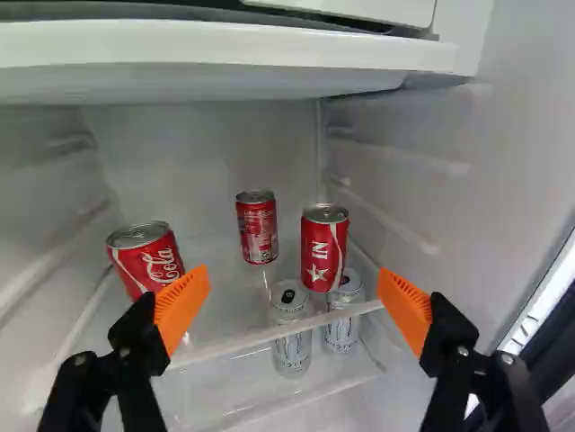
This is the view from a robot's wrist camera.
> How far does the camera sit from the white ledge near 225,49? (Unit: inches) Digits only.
4.0
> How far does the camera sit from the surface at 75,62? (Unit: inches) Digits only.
3.4
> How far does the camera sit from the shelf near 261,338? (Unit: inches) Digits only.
8.8
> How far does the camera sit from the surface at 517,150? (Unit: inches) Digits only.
5.8
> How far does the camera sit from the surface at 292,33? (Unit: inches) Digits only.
4.1
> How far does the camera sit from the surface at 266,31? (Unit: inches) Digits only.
4.0
